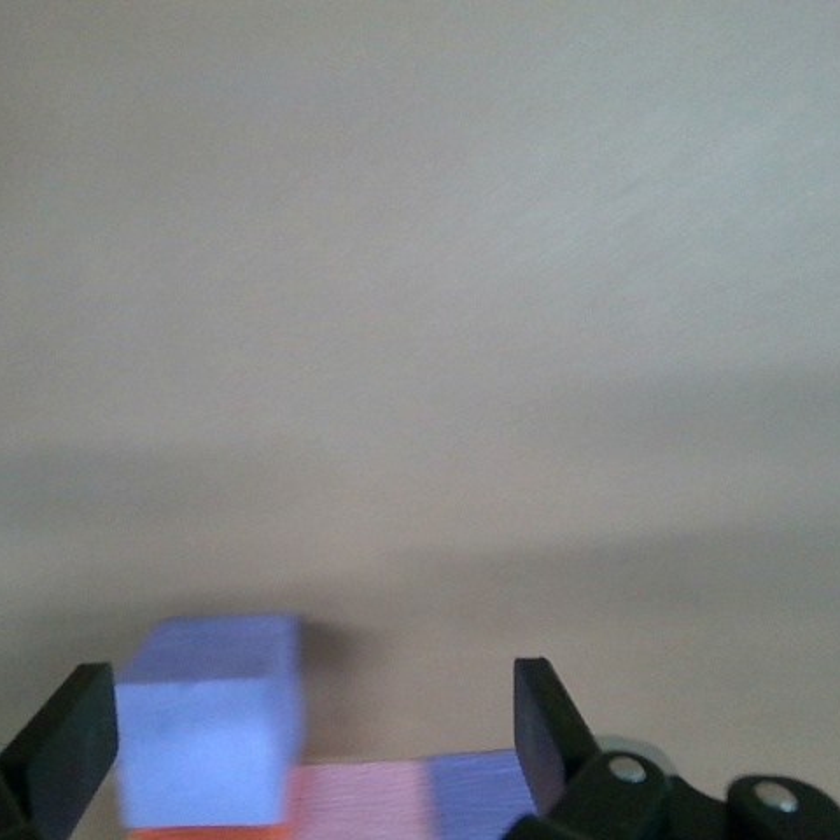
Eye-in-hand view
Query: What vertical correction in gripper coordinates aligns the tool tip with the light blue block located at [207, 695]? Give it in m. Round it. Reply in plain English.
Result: In gripper coordinates, the vertical correction needed to align with the light blue block located at [207, 695] is 0.05 m down.
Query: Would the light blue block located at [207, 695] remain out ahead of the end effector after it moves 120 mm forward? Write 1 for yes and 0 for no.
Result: 0
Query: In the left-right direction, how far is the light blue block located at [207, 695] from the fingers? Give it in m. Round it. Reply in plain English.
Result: The side-to-side move that centers the gripper on the light blue block located at [207, 695] is 0.05 m to the left.
